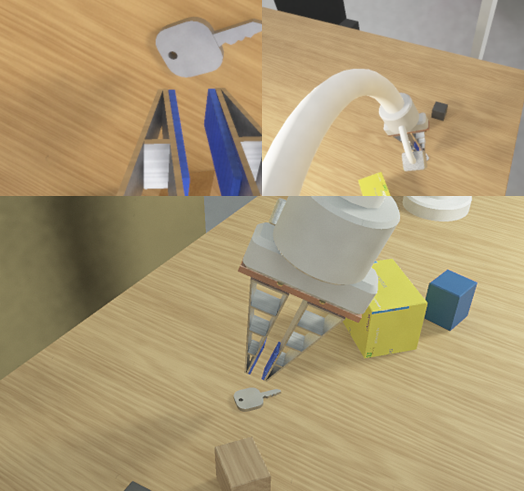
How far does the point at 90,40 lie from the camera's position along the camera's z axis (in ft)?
0.530

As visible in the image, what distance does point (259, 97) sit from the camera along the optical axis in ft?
0.493

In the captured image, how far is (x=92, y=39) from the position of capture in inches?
6.33

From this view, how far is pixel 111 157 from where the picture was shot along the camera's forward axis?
0.212 metres

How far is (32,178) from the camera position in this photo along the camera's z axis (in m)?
0.258
